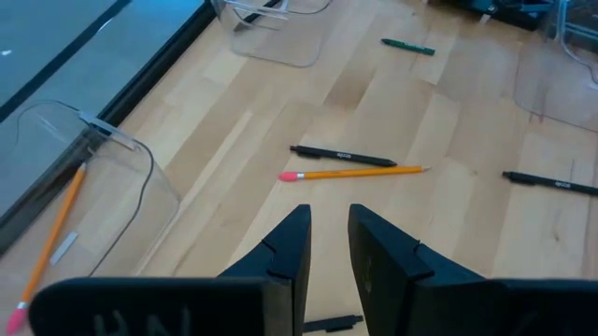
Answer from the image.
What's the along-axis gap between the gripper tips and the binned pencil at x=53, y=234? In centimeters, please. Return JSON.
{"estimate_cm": 21.6}
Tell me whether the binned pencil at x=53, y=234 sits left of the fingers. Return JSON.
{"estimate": true}
